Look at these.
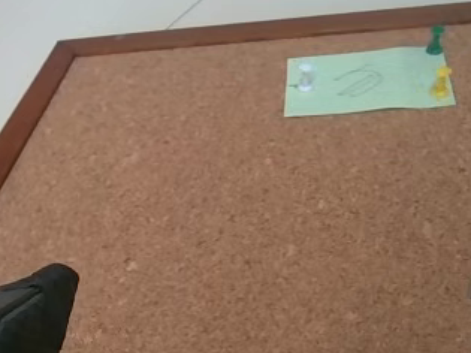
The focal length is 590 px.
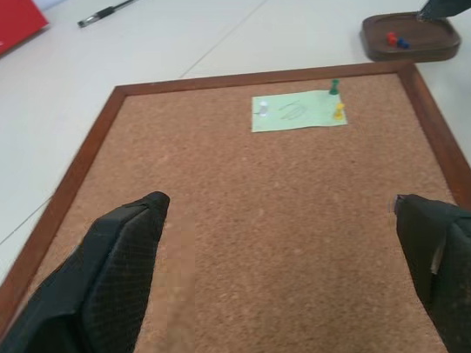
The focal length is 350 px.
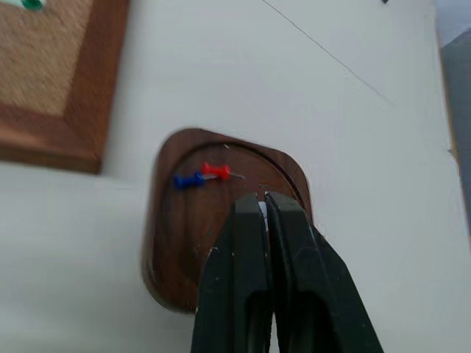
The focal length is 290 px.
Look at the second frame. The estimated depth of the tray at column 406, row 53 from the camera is three hundred twenty-five millimetres.
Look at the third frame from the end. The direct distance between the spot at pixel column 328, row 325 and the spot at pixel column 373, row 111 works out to one hundred fourteen millimetres.
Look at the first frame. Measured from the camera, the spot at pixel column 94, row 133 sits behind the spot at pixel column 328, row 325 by one hundred four millimetres.
